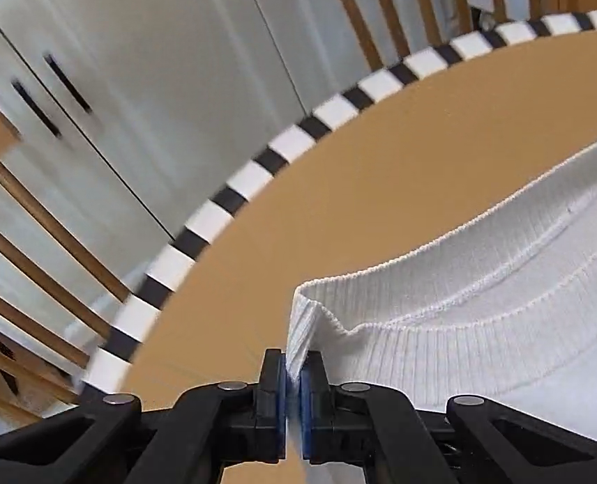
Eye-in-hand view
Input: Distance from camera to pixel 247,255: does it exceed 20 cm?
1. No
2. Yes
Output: 2. Yes
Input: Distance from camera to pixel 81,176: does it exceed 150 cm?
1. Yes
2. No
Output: 2. No
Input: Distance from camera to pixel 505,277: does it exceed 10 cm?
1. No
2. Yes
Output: 2. Yes
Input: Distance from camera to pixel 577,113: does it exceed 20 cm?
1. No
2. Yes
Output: 2. Yes
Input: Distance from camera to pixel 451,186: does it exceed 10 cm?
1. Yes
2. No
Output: 1. Yes
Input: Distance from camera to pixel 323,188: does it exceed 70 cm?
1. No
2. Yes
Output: 1. No
